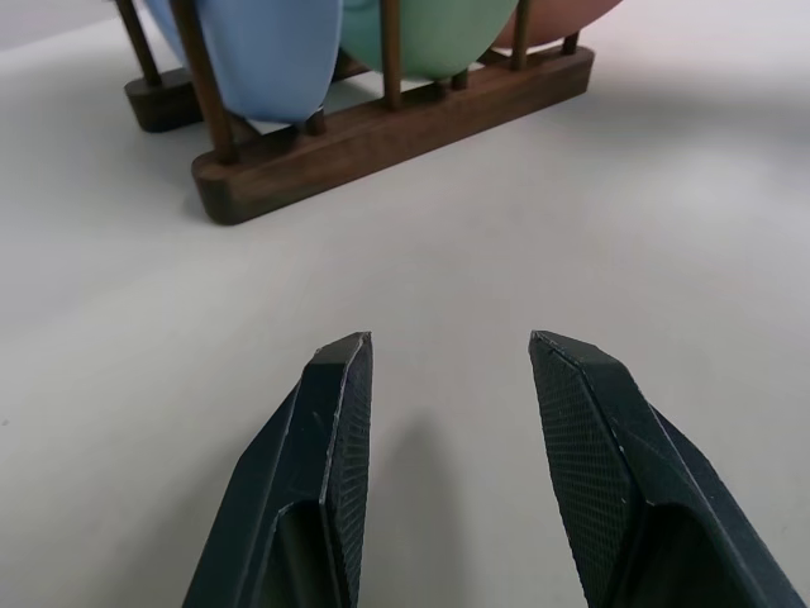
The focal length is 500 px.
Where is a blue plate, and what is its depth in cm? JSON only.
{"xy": [271, 47], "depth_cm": 16.2}
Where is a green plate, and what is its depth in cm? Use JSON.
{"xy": [446, 34], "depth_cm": 20.9}
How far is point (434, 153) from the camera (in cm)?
24.3
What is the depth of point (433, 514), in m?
0.114
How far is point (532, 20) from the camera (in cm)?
23.8
